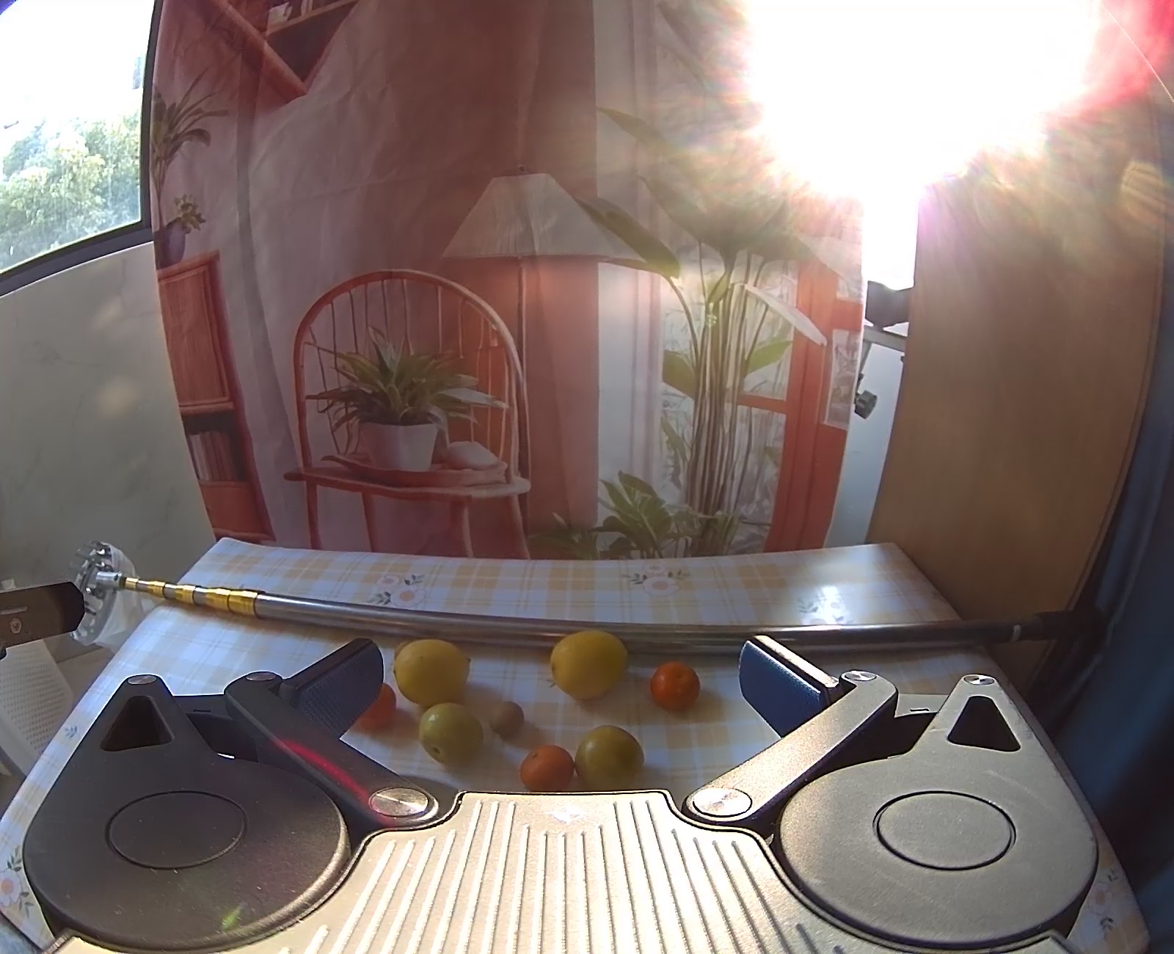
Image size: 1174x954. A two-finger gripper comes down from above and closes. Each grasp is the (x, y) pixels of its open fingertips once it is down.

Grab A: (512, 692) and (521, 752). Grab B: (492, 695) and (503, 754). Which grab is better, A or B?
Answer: A

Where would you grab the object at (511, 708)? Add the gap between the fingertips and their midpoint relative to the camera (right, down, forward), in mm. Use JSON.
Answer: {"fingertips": [[503, 698], [513, 749]], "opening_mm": 55, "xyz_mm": [-44, 164, 407]}

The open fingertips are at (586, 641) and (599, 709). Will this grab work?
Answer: Yes

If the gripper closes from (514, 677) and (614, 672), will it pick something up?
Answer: No

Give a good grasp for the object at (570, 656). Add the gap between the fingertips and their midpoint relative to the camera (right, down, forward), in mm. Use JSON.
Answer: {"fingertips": [[539, 670], [641, 674]], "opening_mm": 84, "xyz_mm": [21, 130, 436]}

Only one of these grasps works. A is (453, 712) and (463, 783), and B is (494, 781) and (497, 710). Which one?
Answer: A

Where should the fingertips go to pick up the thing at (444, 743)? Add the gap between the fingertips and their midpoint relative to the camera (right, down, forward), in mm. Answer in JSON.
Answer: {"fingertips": [[409, 749], [497, 750]], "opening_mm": 67, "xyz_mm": [-82, 175, 374]}

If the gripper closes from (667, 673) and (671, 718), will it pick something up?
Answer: Yes

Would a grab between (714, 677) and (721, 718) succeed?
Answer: No

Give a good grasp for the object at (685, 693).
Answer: [[639, 670], [718, 710]]

